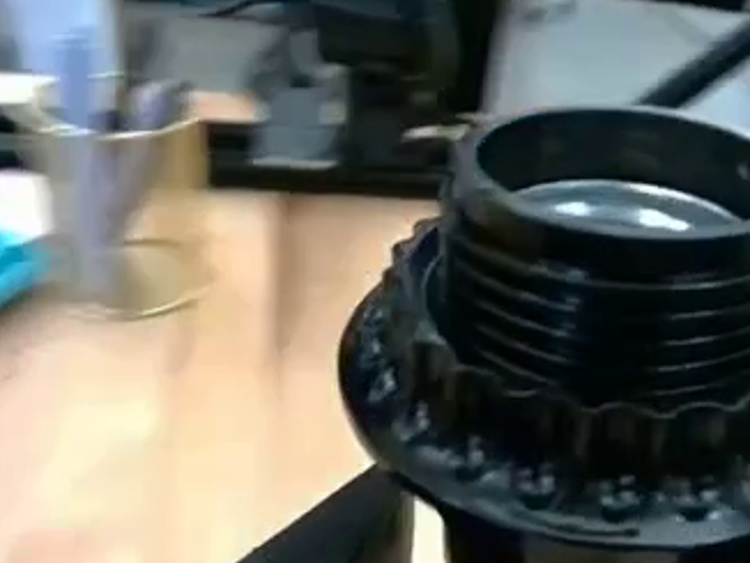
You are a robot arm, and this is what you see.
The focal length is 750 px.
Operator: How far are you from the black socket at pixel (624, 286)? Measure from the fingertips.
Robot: 51 millimetres
